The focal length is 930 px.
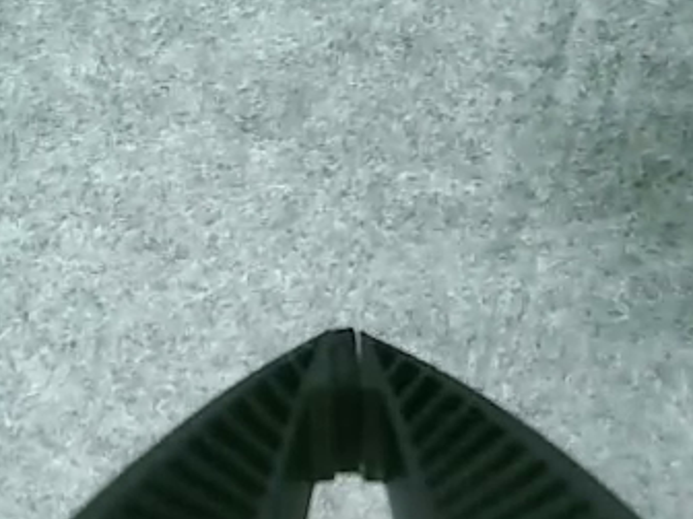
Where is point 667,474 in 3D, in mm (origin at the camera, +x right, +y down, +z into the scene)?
(70, 47, 202)

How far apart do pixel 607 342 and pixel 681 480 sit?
3.4 cm

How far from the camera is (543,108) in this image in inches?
7.85

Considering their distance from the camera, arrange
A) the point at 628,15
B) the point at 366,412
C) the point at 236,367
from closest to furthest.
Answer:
the point at 366,412
the point at 628,15
the point at 236,367

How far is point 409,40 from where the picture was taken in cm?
20.4

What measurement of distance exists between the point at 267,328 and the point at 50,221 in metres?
0.059

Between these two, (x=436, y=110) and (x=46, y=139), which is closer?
(x=436, y=110)

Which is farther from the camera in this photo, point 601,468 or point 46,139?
point 46,139

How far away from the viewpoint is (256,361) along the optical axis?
220 millimetres

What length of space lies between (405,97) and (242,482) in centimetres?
12.1

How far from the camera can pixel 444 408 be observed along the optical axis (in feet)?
0.375

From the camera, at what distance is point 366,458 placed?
0.124 metres

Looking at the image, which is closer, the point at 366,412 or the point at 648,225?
the point at 366,412

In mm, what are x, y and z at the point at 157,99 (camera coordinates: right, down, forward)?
(-44, -37, 219)

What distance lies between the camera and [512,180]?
0.202 meters

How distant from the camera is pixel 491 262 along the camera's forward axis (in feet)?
0.674

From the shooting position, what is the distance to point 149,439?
228mm

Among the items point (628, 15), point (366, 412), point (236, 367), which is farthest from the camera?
point (236, 367)

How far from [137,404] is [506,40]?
0.397ft

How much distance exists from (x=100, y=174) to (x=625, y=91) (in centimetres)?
12.3

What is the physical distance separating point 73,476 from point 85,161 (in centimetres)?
7.6

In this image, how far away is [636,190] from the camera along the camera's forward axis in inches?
7.76

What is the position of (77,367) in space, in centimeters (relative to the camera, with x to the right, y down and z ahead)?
(-6.4, 2.6, 23.0)
